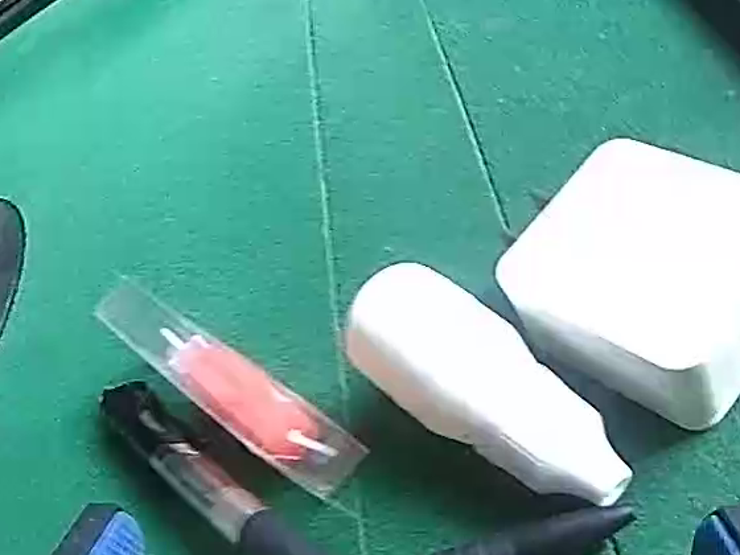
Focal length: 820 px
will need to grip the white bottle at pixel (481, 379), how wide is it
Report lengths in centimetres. 2.3 cm
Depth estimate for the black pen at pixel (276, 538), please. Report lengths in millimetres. 159 mm
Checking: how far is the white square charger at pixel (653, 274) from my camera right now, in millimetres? 145 mm
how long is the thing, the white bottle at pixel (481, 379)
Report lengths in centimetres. 6.6 cm
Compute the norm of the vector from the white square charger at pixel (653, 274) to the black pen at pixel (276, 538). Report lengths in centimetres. 9.1 cm
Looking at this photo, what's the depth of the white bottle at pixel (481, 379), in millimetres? 151 mm
